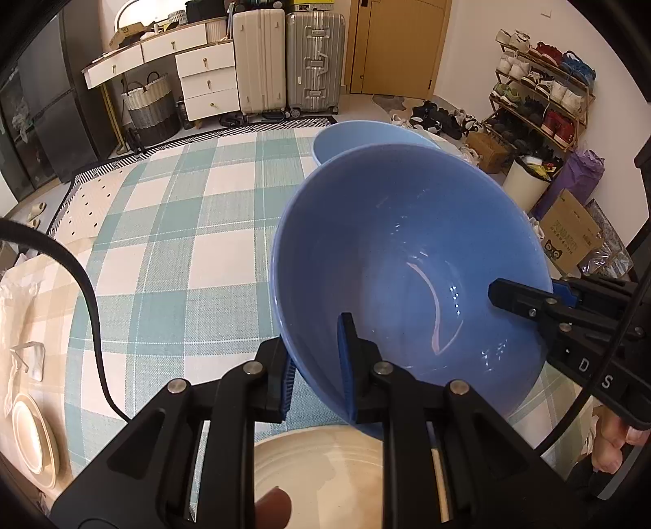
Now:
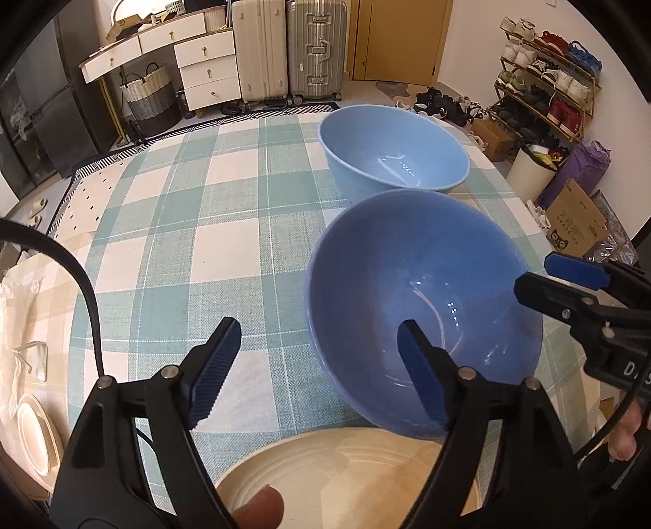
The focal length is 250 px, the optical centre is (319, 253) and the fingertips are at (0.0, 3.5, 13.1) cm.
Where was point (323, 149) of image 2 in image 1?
[316, 163]
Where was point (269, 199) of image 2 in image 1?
[265, 211]
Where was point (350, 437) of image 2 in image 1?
[340, 435]
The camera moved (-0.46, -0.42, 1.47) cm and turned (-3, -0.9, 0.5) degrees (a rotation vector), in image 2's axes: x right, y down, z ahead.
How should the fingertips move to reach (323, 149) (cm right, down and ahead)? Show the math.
Match in image 1: (316, 163)
Lens distortion: small
Corrected for the turn = (316, 163) rotated by (3, 0.9, -0.5) degrees = (319, 148)
Parallax in x = 319 - 323 = -4 px, too small to triangulate
Estimated depth ≈ 25.9 cm
Right of the camera ≈ 0.4 cm
Down from the camera ≈ -11.5 cm
From the fingertips = (right, down, depth) - fingertips = (0.4, -11.5, 25.9) - (0.0, 3.5, 13.1) = (0.4, -15.0, 12.8) cm
Between the fingers? no
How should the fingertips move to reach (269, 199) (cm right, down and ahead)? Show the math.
Match in image 1: (265, 211)
Lens distortion: small
Corrected for the turn = (265, 211) rotated by (3, 0.9, -0.5) degrees = (268, 198)
Parallax in x = 268 - 269 = -1 px, too small to triangulate
Estimated depth ≈ 35.3 cm
Right of the camera ≈ -7.2 cm
Down from the camera ≈ -7.9 cm
From the fingertips = (right, down, depth) - fingertips = (-7.2, -7.9, 35.3) - (0.0, 3.5, 13.1) = (-7.2, -11.4, 22.2) cm
Between the fingers? no
